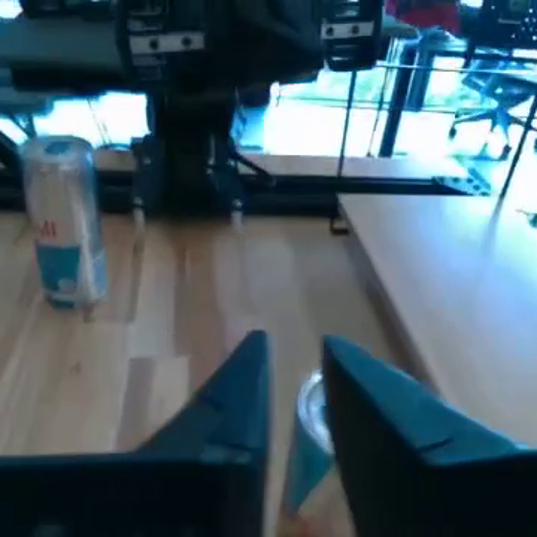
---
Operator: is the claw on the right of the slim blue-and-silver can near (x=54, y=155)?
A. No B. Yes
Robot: B.
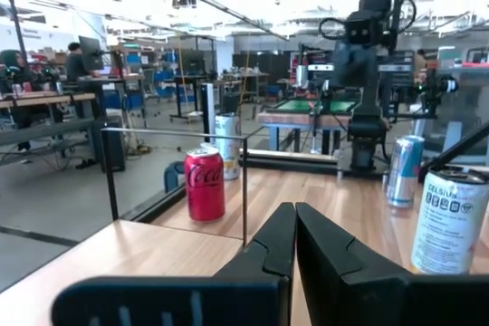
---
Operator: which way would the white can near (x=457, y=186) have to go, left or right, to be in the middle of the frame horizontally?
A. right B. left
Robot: B.
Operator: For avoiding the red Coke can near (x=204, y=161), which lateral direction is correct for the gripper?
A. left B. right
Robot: B.
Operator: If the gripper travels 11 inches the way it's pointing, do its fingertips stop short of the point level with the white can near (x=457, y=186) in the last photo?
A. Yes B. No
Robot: B.
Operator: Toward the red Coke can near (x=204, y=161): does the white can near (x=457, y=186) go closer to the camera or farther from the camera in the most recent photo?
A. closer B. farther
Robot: B.
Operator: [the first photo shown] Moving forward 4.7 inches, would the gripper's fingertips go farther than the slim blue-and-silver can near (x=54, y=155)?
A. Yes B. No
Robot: B.
